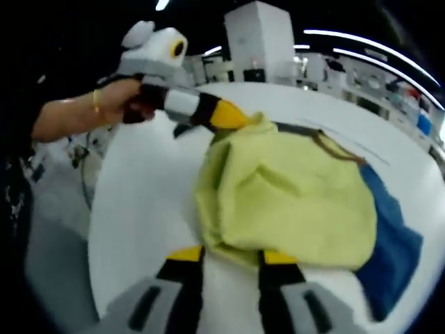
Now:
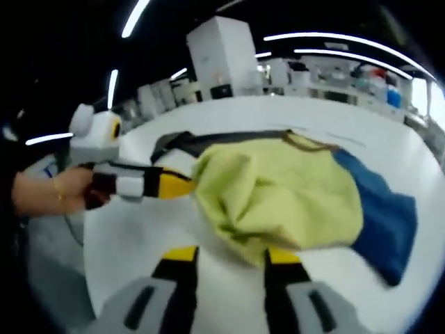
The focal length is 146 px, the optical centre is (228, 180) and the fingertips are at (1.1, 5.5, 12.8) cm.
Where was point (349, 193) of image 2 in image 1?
[366, 215]
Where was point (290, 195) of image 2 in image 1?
[308, 201]
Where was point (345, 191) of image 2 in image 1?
[363, 212]
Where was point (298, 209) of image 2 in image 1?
[311, 219]
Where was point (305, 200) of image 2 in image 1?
[321, 210]
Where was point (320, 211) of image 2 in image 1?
[333, 227]
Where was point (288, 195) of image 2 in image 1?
[305, 201]
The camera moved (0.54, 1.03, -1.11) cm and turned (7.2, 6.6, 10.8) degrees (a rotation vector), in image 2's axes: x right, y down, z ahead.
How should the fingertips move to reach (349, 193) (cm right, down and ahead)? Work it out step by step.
Match in image 1: (366, 215)
Lens distortion: too large to triangulate
Estimated depth ~ 13.6 cm
Right of the camera ~ 15.1 cm
Down from the camera ~ 1.7 cm
Offset = (right, down, depth) - fingertips = (15.1, 1.7, 13.6) - (1.1, 5.5, 12.8) = (14.0, -3.8, 0.8) cm
Between the fingers? no
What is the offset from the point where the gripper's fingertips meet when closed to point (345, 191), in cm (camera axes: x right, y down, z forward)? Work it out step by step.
Match in image 1: (363, 212)
Lens distortion: too large to triangulate
Estimated depth ~ 14.2 cm
Right of the camera ~ 15.0 cm
Down from the camera ~ 1.5 cm
Offset = (right, down, depth) - fingertips = (15.0, 1.5, 14.2) - (1.1, 5.5, 12.8) = (13.9, -4.0, 1.4) cm
Between the fingers? no
